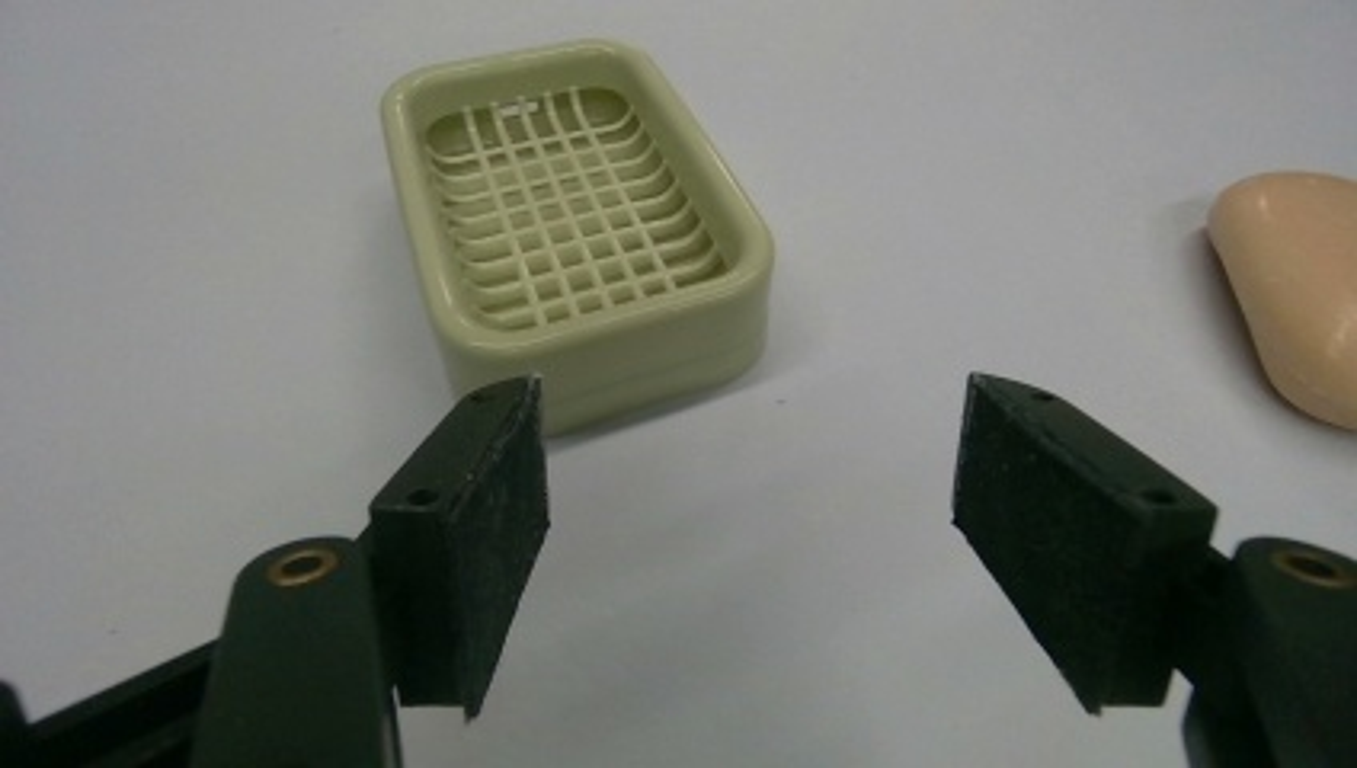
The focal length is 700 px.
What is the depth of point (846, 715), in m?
0.138
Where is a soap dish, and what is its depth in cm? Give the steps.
Position in the image: (577, 225)
Opposite edges: (420, 272), (734, 180)
Apparent size = sqrt((734 - 420)^2 + (272 - 180)^2) = 327 px
True size: about 8.3 cm
Depth = focal length * true size / apparent size = 700 * 8.3 / 327 = 17.8 cm
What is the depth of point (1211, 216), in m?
0.214
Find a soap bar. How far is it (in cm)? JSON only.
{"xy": [1297, 289], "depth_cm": 18.3}
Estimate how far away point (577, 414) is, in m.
0.172
